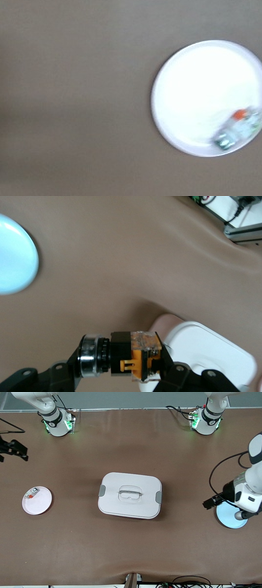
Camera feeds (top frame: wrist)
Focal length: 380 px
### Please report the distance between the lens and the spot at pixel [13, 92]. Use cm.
61.0 cm, roughly.

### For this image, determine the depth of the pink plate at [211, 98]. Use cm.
That's 62.2 cm.

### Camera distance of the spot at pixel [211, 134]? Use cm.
I'd estimate 62.7 cm.

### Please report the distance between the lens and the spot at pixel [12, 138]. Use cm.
Roughly 61.8 cm.

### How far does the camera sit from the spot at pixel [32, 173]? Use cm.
Estimated at 62.5 cm.

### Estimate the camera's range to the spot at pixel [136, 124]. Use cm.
It's 62.5 cm away.

